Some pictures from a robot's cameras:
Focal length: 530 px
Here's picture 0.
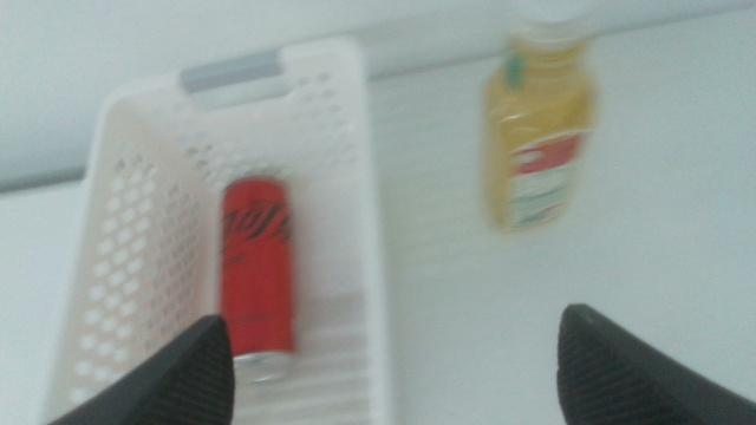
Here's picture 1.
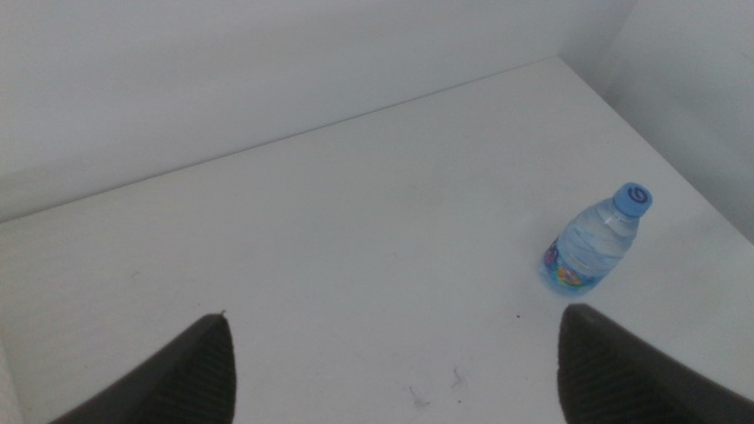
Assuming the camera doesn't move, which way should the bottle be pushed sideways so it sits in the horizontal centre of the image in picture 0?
left

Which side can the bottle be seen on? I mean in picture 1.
right

